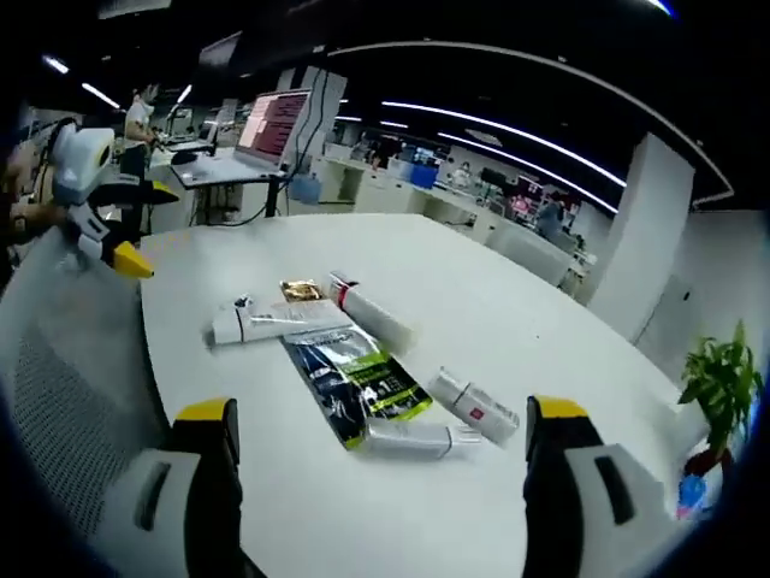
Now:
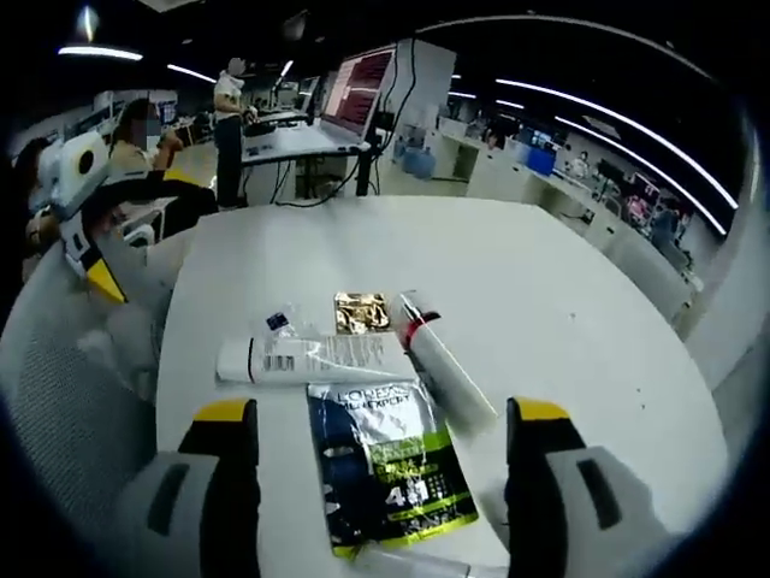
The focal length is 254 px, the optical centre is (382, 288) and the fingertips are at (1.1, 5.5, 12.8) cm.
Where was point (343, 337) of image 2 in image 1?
[298, 304]
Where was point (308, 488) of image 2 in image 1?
[305, 401]
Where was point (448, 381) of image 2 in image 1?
[377, 321]
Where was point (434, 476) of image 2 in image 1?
[389, 377]
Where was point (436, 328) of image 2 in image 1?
[359, 290]
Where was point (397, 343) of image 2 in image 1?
[334, 305]
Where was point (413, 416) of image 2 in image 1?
[359, 345]
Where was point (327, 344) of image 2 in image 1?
[288, 309]
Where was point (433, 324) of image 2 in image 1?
[357, 288]
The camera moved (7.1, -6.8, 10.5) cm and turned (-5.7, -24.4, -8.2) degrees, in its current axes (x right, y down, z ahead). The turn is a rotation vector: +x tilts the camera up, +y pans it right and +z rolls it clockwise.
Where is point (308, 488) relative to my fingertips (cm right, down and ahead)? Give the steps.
In image 1: (305, 401)
Lens distortion: too large to triangulate
Depth ≈ 14.5 cm
Right of the camera ≈ -5.7 cm
Down from the camera ≈ 15.5 cm
Offset = (right, down, depth) - fingertips = (-5.7, 15.5, 14.5) - (1.1, 5.5, 12.8) = (-6.8, 10.0, 1.7) cm
Would closing now pinch that exact spot? no
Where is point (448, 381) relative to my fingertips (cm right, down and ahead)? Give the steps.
In image 1: (377, 321)
Lens distortion: too large to triangulate
Depth ≈ 21.6 cm
Right of the camera ≈ 6.1 cm
Down from the camera ≈ 8.5 cm
Offset = (right, down, depth) - fingertips = (6.1, 8.5, 21.6) - (1.1, 5.5, 12.8) = (5.0, 3.0, 8.8) cm
Would closing now pinch that exact spot? no
